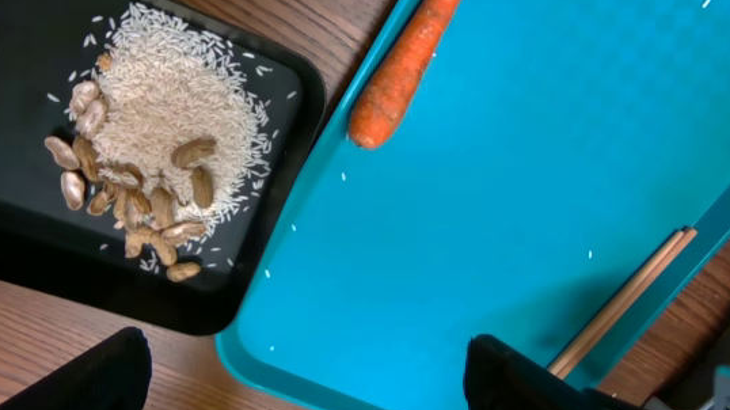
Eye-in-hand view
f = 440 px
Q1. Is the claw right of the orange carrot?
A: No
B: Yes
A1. A: No

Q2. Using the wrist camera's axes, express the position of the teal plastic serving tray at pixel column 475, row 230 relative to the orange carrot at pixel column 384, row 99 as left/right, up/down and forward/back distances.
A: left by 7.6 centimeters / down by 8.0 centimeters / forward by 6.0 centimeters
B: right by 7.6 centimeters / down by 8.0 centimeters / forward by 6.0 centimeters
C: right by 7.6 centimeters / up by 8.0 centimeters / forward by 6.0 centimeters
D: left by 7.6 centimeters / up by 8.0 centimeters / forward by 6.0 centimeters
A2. B: right by 7.6 centimeters / down by 8.0 centimeters / forward by 6.0 centimeters

